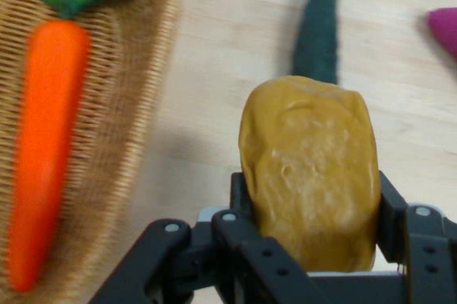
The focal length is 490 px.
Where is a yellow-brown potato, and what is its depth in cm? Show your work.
Position in the image: (307, 149)
Edge pixels: (247, 182), (377, 167)
Size in pixels = √((377 - 247)² + (182 - 167)²) = 131 px
Real size ≈ 4.5 cm
Depth = focal length · real size / size in pixels = 490 · 4.5 / 131 = 16.8 cm
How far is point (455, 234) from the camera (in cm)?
14.6
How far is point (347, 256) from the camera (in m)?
0.161
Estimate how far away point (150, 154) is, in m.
0.338
